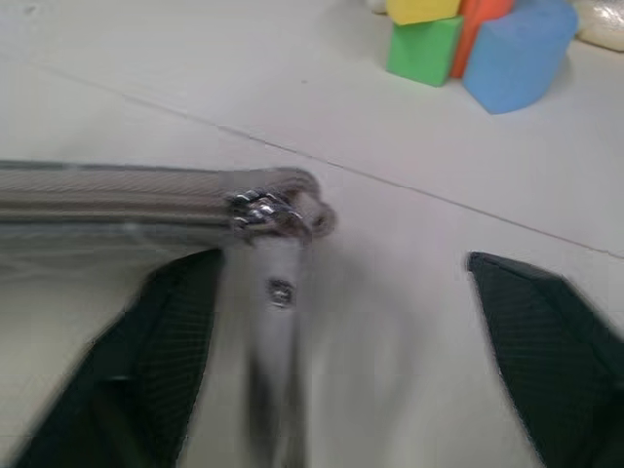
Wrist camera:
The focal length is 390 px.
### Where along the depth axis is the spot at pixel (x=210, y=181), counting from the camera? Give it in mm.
That's 89 millimetres.

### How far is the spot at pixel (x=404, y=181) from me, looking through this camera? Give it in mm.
About 240 millimetres.

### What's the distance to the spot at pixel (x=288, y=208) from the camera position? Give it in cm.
Close to 9.2 centimetres.

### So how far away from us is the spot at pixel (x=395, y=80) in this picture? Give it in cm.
The depth is 32.3 centimetres.

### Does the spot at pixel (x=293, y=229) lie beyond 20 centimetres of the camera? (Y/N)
N

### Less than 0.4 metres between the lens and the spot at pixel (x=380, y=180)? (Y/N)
Y

